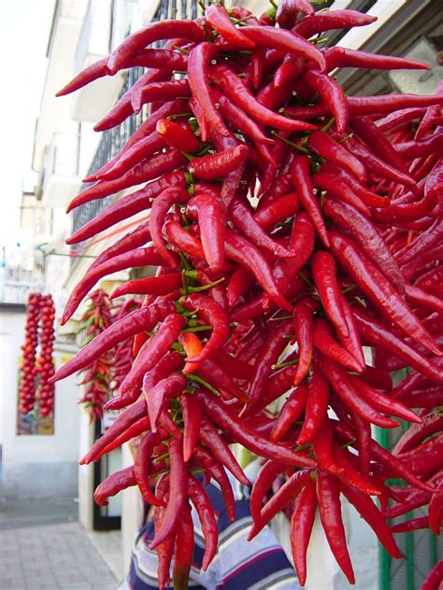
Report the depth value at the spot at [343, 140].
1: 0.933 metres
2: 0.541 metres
1
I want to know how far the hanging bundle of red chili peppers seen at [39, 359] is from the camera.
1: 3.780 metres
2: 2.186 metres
1
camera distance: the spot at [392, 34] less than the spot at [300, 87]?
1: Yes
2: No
2
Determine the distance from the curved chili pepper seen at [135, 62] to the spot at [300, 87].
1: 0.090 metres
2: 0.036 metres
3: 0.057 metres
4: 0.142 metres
4
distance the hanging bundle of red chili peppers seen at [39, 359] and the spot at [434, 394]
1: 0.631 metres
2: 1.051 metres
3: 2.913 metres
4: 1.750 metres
3
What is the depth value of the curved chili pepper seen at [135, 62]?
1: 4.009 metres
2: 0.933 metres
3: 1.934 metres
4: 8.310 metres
2
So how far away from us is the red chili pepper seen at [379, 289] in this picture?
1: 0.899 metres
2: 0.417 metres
1
